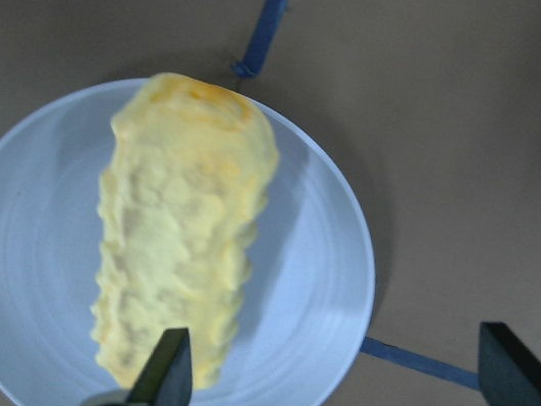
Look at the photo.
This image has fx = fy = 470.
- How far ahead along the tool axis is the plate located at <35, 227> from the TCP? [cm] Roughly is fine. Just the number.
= 9
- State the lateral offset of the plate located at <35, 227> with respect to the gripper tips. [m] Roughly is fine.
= 0.15 to the left
